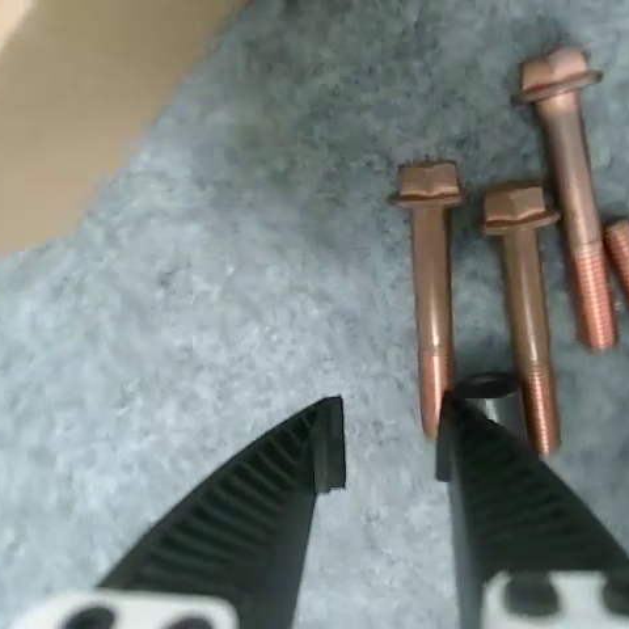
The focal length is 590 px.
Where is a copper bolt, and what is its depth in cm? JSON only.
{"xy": [429, 189], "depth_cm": 13.7}
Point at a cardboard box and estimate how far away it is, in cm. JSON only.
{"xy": [64, 77], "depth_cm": 10.6}
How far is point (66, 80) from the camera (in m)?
0.11
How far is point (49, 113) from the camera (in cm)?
11.1
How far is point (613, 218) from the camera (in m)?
0.15
